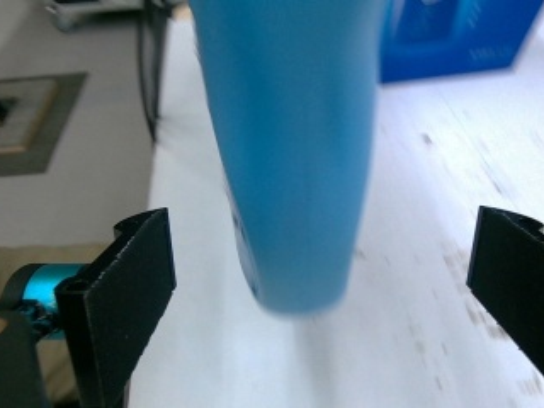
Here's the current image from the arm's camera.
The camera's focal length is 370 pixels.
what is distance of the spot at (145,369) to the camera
Measured from the camera, the spot at (145,369) is 237 millimetres away.
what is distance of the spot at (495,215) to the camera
Measured from the camera, the spot at (495,215) is 85 millimetres away.
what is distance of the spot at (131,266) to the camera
Measured from the camera, the spot at (131,266) is 76 millimetres away.
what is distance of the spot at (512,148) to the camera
Measured from the camera, the spot at (512,148) is 330 millimetres away.
